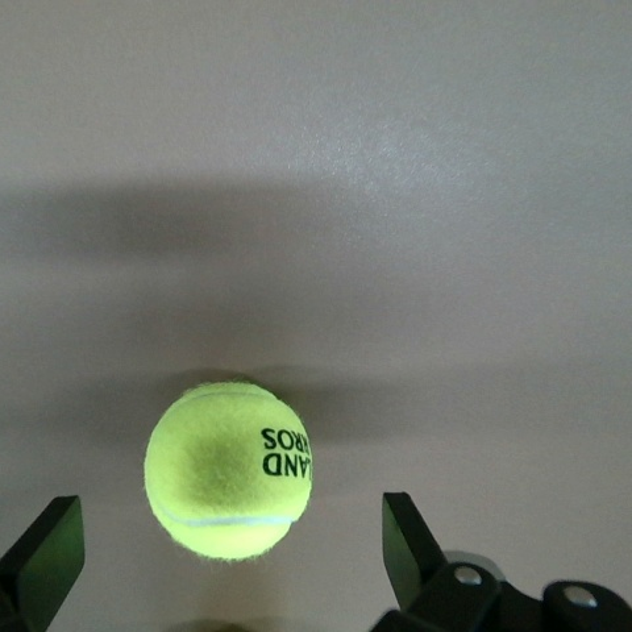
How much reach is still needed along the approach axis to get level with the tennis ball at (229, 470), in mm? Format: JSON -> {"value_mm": 22}
